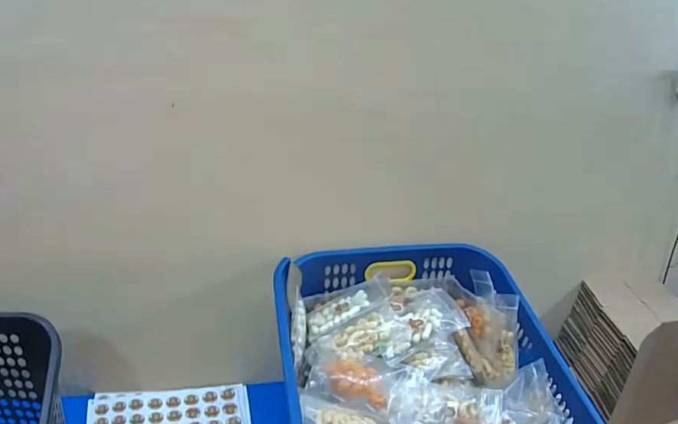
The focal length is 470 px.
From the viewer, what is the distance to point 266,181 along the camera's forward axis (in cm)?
82.7

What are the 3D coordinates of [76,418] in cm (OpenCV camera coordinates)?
(-53.6, 42.1, 78.8)

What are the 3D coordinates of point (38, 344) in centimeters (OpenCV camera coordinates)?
(-44.7, 19.0, 57.7)

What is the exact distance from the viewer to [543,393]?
662mm

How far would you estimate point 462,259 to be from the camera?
0.926m

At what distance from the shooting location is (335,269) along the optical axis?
0.873 metres

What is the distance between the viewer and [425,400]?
67.0 centimetres

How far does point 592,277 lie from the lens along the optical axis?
111.9 cm

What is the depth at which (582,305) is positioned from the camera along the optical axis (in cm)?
111.7

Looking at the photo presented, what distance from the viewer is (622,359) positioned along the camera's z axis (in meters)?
0.947

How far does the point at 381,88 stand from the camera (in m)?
0.843

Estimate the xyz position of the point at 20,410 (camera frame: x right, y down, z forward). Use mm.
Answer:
(-536, 327, 608)
